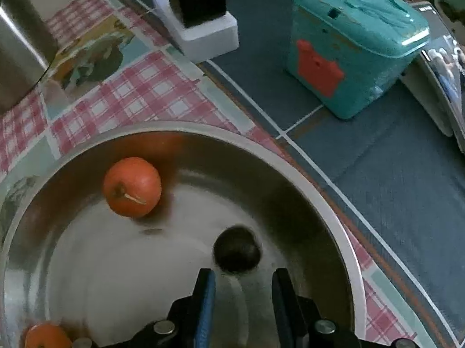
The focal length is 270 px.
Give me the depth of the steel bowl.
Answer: 163mm
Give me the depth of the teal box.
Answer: 116mm
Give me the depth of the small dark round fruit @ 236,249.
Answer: 147mm
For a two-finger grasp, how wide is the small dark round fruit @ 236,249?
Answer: 26mm
